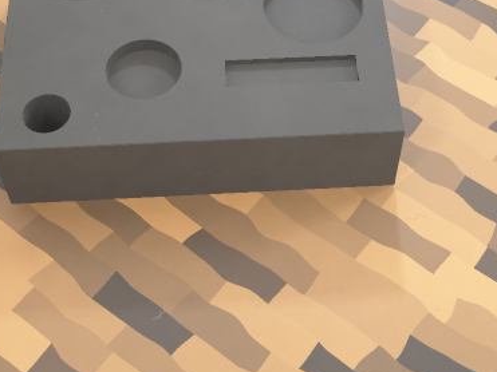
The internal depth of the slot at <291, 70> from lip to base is 0.004 m.
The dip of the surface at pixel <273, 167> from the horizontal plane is 90°.
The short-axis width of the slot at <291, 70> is 0.016 m.
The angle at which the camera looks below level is 58°.
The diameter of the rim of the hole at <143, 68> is 0.037 m.
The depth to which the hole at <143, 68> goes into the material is 0.008 m.
